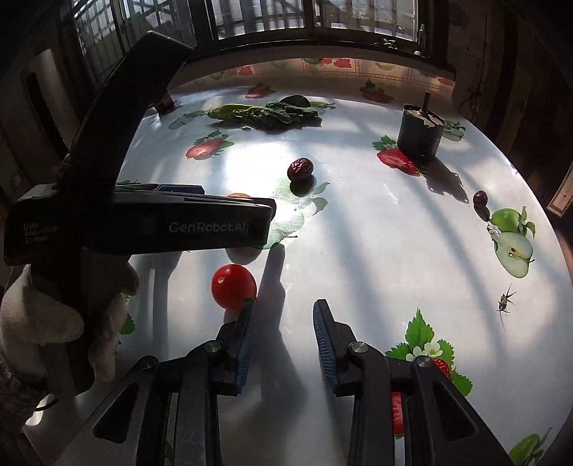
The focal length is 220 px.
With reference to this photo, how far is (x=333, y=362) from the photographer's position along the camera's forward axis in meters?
0.067

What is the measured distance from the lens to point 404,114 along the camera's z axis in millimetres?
208

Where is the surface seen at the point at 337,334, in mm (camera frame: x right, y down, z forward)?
(22, 35, 81)

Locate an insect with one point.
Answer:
(504,302)

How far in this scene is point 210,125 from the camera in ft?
1.085

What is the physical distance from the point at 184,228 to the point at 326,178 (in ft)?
0.549

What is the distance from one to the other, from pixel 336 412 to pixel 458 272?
5.64 inches

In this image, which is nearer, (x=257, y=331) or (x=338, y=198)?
(x=257, y=331)

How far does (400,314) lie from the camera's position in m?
0.130

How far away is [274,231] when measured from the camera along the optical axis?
181 mm

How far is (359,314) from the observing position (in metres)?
0.135

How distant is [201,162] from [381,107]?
0.342 m

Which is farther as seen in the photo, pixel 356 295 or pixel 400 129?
pixel 400 129

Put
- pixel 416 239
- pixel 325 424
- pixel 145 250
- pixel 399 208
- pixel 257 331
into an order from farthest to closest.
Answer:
pixel 399 208 > pixel 416 239 > pixel 257 331 > pixel 325 424 > pixel 145 250

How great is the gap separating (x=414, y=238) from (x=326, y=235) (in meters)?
0.078

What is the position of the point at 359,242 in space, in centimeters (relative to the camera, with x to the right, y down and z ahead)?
(6.0, -0.4, 16.6)

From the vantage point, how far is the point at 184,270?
0.549ft

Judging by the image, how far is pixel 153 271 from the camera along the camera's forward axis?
0.556 ft

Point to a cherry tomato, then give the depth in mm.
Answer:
[233,286], 123 mm
